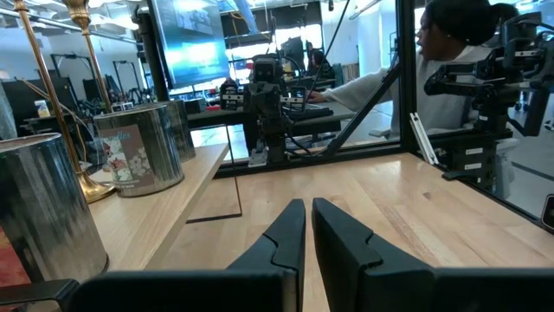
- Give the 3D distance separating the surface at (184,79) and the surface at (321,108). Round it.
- The surface at (184,79) and the surface at (321,108) sit about 54 cm from each other.
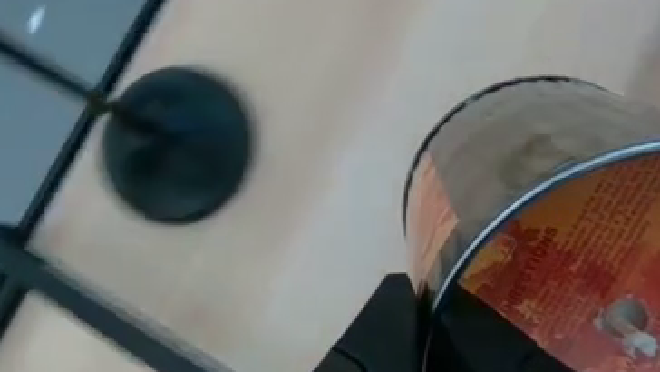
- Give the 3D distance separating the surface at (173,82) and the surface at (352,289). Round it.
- The surface at (173,82) and the surface at (352,289) sit about 11 cm from each other.
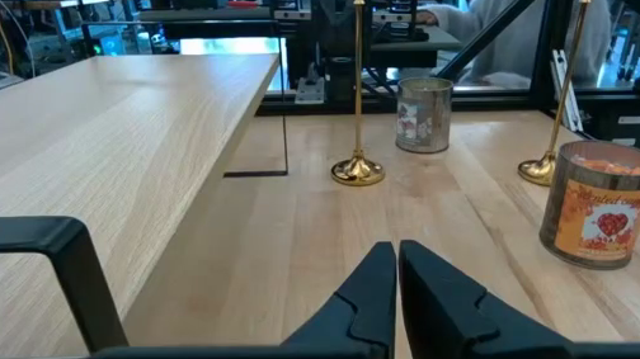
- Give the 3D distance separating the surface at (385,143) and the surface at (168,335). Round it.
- The surface at (385,143) and the surface at (168,335) sit about 40 cm from each other.
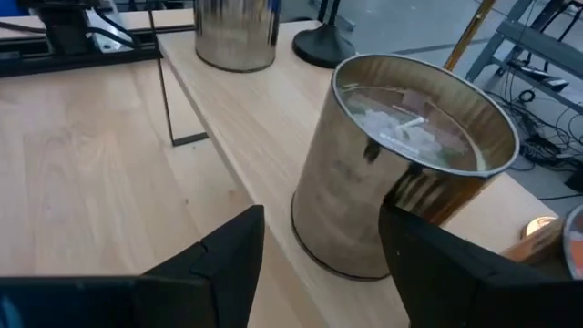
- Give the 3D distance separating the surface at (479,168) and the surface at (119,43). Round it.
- The surface at (479,168) and the surface at (119,43) sit about 54 cm from each other.
